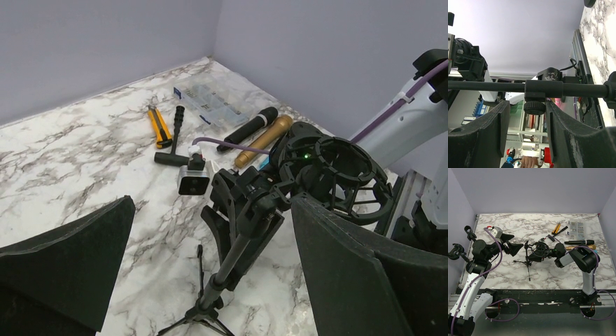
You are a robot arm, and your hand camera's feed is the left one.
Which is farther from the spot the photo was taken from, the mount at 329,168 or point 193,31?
Point 193,31
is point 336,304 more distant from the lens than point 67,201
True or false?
False
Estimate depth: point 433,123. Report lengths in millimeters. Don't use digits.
Three hundred seven millimetres
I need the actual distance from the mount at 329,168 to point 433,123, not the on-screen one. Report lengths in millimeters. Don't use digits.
One hundred ninety millimetres
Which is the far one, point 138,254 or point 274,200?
Point 138,254
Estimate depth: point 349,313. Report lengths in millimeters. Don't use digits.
Eighty-five millimetres
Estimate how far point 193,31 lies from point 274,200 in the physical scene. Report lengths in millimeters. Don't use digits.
Eight hundred seven millimetres
